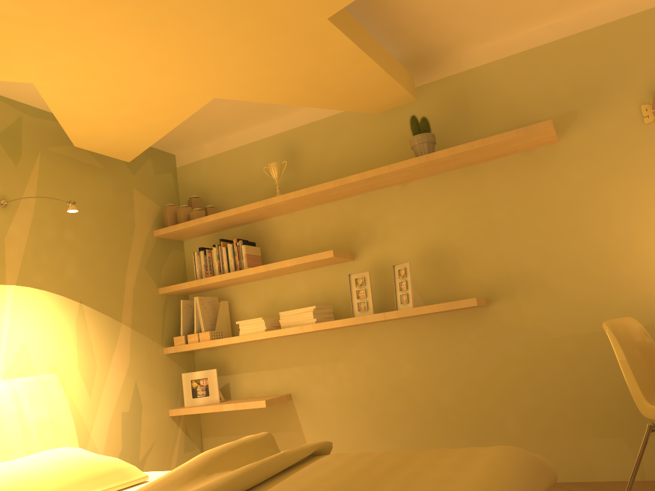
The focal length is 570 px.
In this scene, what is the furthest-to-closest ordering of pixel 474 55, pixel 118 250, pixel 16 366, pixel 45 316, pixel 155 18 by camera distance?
1. pixel 118 250
2. pixel 474 55
3. pixel 45 316
4. pixel 16 366
5. pixel 155 18

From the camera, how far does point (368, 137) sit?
3.56 metres

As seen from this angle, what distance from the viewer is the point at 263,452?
2.33 metres

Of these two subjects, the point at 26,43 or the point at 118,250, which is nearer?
the point at 26,43

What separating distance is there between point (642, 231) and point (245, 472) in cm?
224

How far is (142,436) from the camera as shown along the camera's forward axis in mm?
3451

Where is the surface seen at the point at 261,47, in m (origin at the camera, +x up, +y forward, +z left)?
(0.87, 2.48, 0.29)

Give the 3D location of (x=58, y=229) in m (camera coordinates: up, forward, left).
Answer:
(0.09, 3.21, 1.52)

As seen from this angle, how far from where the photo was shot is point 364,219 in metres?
3.52

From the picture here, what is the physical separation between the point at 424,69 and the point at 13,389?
2819 mm

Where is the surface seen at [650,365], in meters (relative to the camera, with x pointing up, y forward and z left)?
(-0.51, 2.41, -1.38)

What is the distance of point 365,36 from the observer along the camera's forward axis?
2.71 metres

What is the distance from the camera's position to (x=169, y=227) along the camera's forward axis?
12.6 feet

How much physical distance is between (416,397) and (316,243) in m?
1.13

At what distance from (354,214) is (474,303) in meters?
1.02

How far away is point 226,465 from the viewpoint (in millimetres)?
2145

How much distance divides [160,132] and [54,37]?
3.40 ft

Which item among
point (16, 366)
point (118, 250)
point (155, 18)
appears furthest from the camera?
point (118, 250)

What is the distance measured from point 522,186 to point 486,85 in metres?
0.63

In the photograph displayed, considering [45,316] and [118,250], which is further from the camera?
[118,250]

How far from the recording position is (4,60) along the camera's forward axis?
2.31 metres

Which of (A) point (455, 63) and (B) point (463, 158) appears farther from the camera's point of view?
(A) point (455, 63)

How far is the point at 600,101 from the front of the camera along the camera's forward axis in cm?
297
